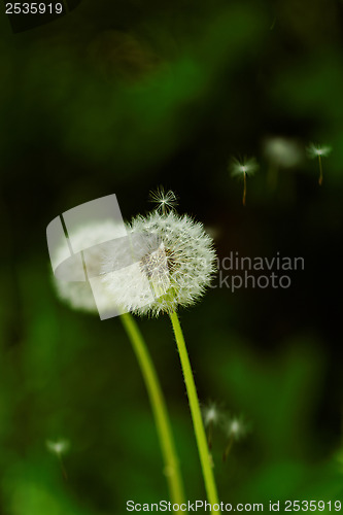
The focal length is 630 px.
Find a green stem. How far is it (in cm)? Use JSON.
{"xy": [195, 412], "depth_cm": 25.0}
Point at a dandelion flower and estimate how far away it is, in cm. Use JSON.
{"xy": [106, 301], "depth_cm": 24.9}
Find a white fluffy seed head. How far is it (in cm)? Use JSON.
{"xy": [162, 265], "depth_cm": 23.4}
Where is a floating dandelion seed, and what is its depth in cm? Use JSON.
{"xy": [243, 170], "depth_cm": 25.5}
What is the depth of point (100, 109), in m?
0.258
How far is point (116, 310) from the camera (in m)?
0.250
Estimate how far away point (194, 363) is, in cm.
25.3
